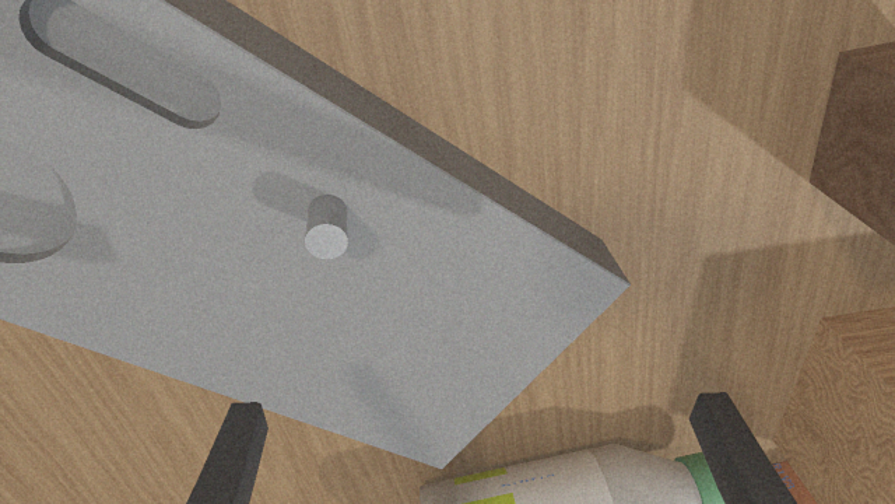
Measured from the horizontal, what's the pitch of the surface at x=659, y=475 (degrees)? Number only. 87
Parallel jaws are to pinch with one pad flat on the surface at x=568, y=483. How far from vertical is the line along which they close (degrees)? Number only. 89
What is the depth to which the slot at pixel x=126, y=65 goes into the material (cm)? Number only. 0.5
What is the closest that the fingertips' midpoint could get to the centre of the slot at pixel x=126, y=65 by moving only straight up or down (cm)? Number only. 9.6
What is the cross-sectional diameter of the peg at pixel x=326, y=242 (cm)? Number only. 1.0
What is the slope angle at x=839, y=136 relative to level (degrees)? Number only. 90
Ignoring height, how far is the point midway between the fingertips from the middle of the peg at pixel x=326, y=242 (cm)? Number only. 4.1
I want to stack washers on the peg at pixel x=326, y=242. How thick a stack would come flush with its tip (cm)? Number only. 1.5
